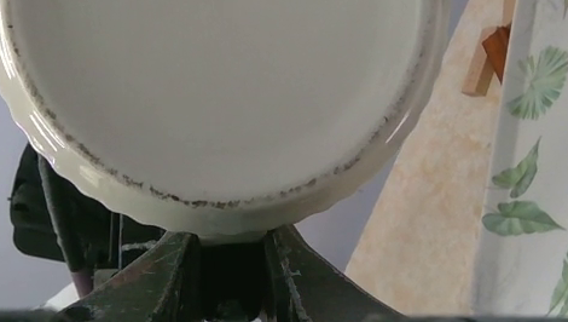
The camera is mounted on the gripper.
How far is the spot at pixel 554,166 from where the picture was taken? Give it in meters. 0.437 meters
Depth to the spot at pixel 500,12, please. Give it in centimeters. 58.2 centimeters
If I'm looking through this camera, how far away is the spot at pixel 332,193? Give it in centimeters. 9.5 centimeters
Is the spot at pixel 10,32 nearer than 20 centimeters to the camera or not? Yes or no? yes
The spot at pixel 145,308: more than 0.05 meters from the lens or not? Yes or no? yes
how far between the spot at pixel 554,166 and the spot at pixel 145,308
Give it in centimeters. 43.3 centimeters
